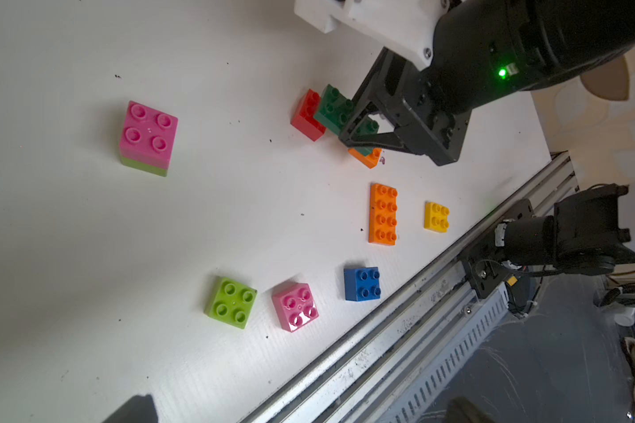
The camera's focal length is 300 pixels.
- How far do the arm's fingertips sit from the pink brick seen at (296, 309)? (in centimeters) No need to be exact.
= 17
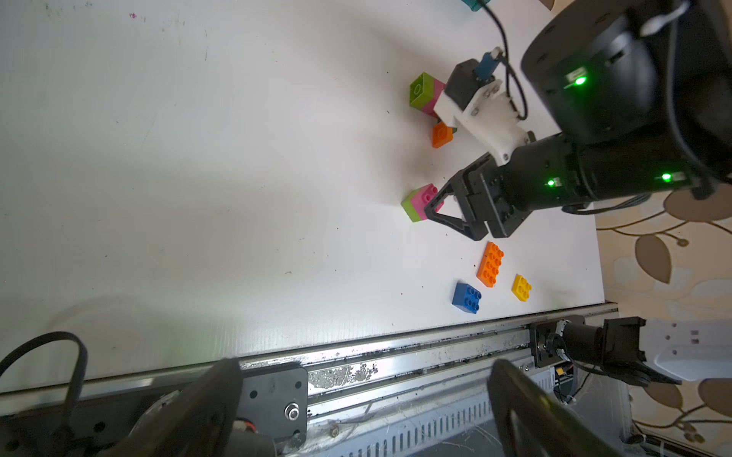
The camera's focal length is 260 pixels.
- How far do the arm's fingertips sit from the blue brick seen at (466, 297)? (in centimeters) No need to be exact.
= 31
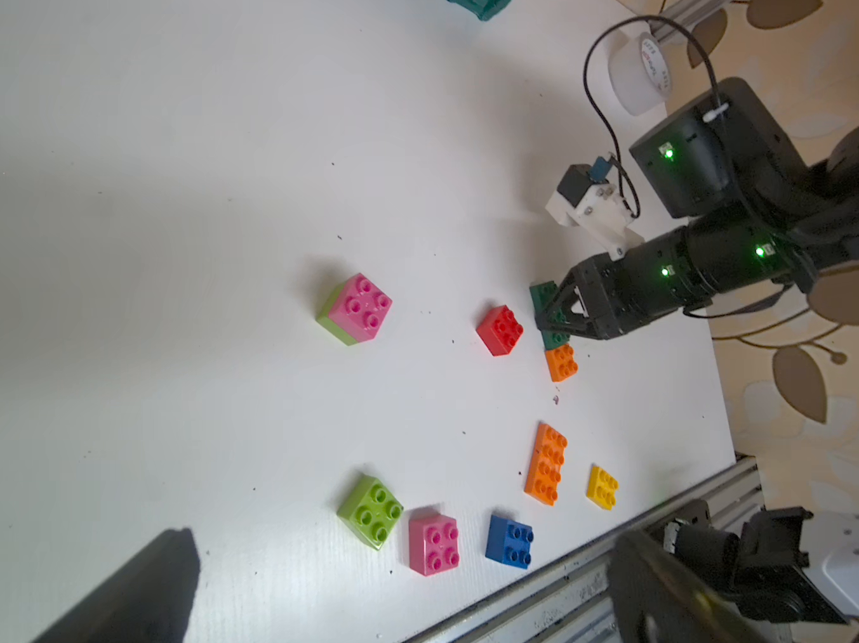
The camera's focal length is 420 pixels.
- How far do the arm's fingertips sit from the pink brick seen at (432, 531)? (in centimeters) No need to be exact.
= 23
